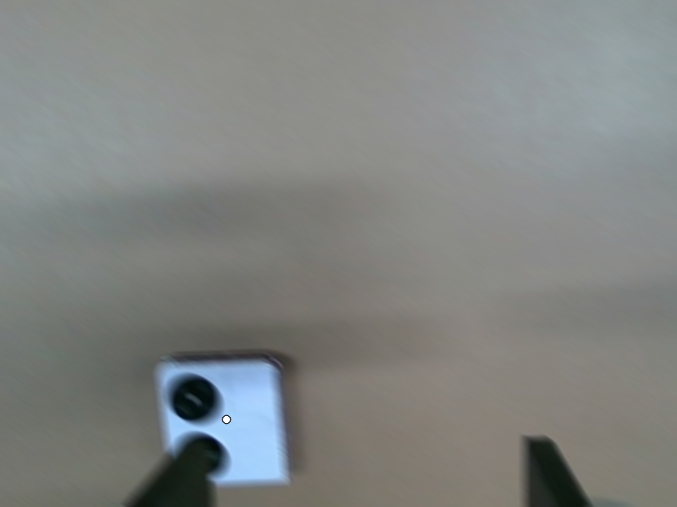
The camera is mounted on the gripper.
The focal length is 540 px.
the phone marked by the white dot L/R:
left
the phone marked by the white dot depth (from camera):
332 mm
